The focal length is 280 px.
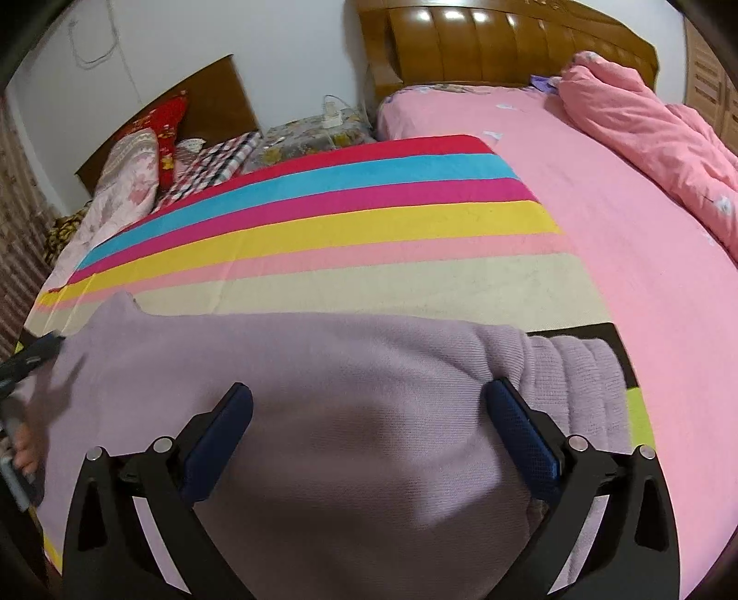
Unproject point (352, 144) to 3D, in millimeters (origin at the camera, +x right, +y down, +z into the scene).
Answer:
(-67, -594, 934)

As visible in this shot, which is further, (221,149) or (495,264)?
(221,149)

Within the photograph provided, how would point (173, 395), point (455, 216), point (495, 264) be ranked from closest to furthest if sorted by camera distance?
point (173, 395)
point (495, 264)
point (455, 216)

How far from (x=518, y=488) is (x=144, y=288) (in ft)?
1.146

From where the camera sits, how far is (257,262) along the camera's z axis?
216 mm

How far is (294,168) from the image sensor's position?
1.053 feet

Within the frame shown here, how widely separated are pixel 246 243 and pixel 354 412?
7.57 inches

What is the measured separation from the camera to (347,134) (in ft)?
2.998

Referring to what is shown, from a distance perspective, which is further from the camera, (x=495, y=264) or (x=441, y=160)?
(x=441, y=160)

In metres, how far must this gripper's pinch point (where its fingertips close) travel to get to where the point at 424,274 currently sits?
0.082

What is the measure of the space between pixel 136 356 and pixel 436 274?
0.228m

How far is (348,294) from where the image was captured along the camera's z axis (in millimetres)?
178

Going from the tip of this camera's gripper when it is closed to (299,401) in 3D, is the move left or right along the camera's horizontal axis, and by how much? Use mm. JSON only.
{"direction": "left", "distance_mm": 32}

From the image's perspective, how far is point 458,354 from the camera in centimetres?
11.1

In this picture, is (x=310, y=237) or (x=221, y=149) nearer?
(x=310, y=237)

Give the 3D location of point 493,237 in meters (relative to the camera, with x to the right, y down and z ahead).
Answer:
(0.089, -0.050, 0.190)

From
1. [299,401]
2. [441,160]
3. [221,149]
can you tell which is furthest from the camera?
[221,149]

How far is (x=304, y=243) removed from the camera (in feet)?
0.714

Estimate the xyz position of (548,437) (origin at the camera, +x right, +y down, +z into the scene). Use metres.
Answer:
(0.053, 0.039, 0.067)

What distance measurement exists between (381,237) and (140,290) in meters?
0.261

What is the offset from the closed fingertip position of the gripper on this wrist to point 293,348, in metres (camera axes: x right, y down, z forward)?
(-0.038, -0.016, 0.002)

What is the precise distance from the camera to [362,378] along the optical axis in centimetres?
11.4

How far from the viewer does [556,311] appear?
14.5 centimetres

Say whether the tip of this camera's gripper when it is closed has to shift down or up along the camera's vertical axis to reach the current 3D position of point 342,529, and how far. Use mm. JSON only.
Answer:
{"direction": "down", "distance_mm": 50}

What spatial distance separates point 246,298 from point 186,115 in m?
1.554

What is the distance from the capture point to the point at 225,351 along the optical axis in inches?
5.66

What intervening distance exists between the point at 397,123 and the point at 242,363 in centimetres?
79.9
